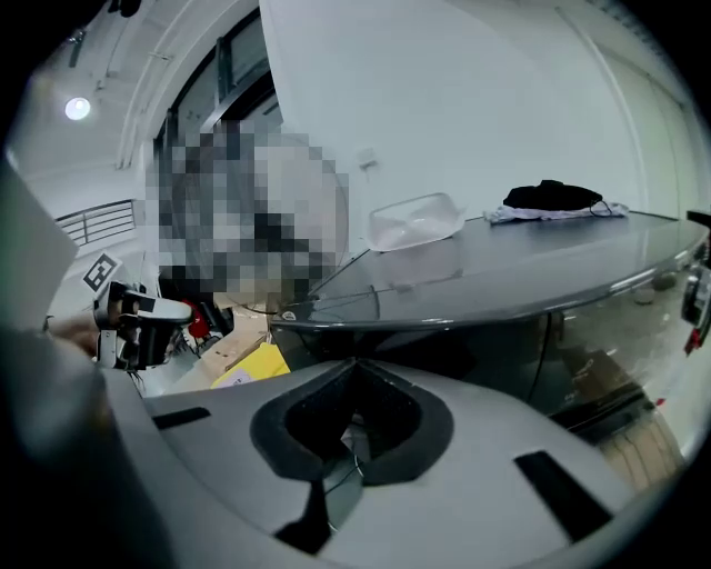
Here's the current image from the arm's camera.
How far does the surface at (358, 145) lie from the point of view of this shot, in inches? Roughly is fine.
Depth: 28 in.
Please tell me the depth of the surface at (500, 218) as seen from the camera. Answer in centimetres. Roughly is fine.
Approximately 26 cm.
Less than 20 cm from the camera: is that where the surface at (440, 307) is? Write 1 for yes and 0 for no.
1
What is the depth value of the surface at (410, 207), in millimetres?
That's 277 mm.
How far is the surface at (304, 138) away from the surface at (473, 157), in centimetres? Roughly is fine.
Looks like 87 cm.
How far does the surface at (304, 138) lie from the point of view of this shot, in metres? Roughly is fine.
Depth: 0.75 m.
